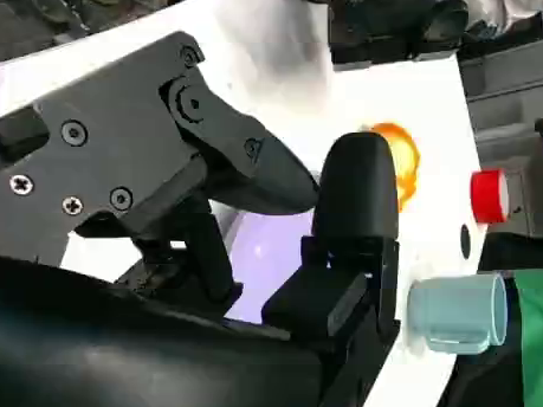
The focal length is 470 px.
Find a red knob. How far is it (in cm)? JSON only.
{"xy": [487, 195], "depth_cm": 77.8}
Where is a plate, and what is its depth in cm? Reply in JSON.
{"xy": [258, 258], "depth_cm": 28.9}
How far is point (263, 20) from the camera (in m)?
0.32
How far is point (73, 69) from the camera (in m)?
0.20
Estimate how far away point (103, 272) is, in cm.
20.6
